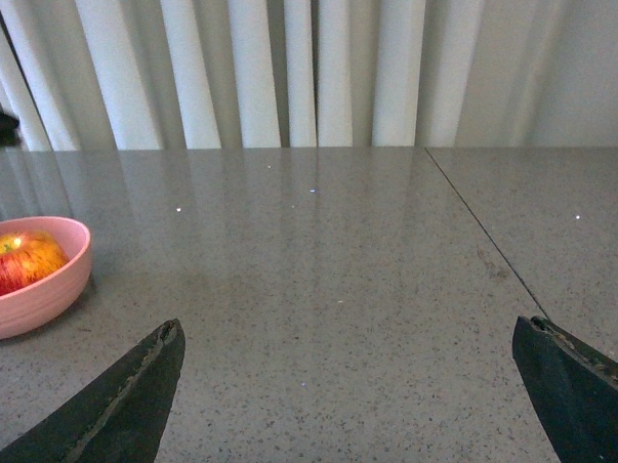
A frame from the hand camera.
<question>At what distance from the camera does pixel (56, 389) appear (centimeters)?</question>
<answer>about 26.9 cm</answer>
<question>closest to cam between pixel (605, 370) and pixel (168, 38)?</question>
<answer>pixel (605, 370)</answer>
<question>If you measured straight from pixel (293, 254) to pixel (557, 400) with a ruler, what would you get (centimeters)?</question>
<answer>about 33.4 cm</answer>
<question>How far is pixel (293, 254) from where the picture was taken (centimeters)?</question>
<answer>about 41.1 cm</answer>
